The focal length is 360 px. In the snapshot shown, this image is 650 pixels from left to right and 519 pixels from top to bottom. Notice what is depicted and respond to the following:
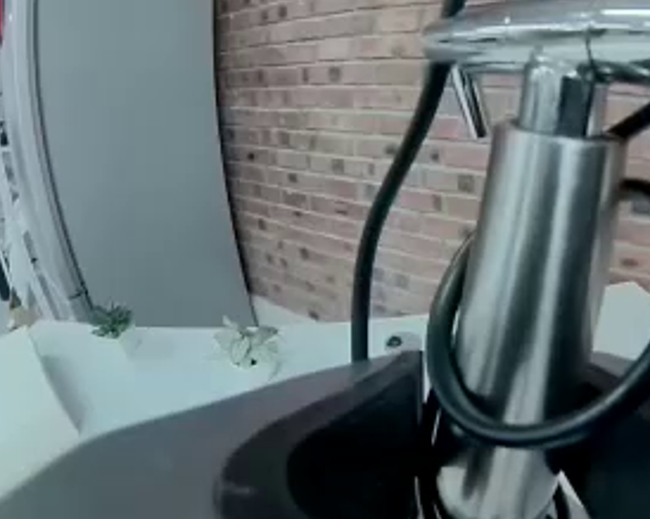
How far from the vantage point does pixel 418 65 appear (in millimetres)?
676

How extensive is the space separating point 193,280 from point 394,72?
0.888 meters

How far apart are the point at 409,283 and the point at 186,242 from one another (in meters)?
0.686

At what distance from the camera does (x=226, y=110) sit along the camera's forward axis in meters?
1.187

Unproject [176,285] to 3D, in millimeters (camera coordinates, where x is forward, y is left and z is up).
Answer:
(1185, 455, -87)

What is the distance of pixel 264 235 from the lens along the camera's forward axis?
130.7cm

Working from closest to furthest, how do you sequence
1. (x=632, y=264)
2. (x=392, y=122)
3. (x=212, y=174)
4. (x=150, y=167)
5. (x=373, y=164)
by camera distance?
(x=632, y=264) < (x=392, y=122) < (x=373, y=164) < (x=150, y=167) < (x=212, y=174)

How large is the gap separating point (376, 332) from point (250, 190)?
816 mm

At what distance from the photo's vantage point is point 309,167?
1.021 meters

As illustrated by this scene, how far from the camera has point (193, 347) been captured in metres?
0.643

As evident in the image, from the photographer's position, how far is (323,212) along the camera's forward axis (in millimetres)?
1057

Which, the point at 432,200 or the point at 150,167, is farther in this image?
the point at 150,167

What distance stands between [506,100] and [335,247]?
0.651m

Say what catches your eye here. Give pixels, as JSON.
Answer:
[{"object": "upright post", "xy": [537, 290]}]

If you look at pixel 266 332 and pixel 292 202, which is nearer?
pixel 266 332

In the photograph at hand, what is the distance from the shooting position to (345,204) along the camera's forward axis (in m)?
0.989

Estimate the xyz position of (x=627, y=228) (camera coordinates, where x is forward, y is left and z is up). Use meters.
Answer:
(0.519, -0.565, 0.035)

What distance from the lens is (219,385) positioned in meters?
0.555
